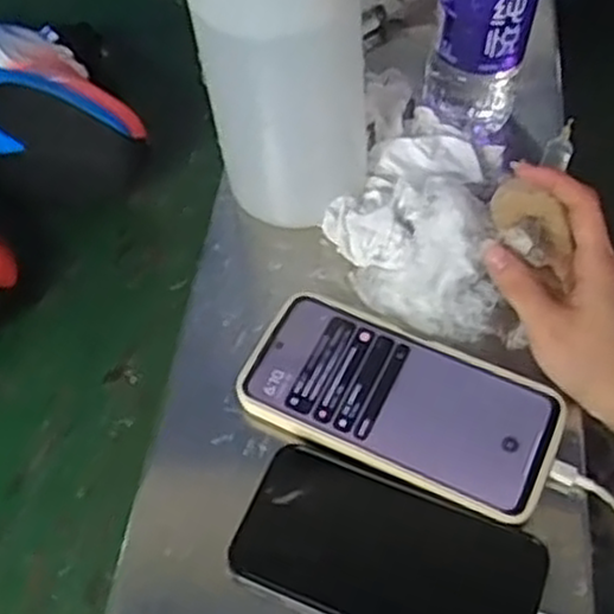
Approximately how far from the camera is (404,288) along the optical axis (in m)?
0.511

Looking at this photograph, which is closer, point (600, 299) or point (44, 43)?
point (600, 299)

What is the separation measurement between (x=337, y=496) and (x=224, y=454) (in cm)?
6.7

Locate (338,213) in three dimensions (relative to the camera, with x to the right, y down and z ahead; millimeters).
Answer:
(19, -57, 525)

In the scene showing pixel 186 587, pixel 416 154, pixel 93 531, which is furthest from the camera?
pixel 416 154

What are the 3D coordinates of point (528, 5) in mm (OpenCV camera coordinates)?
(135, -185, 506)

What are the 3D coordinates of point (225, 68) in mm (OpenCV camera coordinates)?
(-44, -129, 458)

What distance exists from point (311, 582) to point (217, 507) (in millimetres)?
64

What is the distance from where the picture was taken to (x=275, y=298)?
0.534 meters

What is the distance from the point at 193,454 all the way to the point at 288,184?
170 mm

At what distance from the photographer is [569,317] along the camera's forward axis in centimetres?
45.4

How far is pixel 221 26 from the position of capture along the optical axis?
43.3 centimetres

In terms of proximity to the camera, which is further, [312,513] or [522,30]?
[522,30]

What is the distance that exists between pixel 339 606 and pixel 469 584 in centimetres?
6.5

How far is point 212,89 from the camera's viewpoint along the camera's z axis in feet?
1.591

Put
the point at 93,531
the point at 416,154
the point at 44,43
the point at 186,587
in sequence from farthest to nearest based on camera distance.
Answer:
1. the point at 44,43
2. the point at 416,154
3. the point at 93,531
4. the point at 186,587

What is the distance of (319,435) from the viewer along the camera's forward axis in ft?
1.551

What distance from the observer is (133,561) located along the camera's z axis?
0.450 m

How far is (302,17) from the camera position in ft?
1.358

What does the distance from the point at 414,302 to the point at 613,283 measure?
0.380 ft

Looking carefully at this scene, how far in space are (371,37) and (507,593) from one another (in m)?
0.436

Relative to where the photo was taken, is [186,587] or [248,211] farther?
[248,211]

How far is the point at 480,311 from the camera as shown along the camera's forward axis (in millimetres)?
514
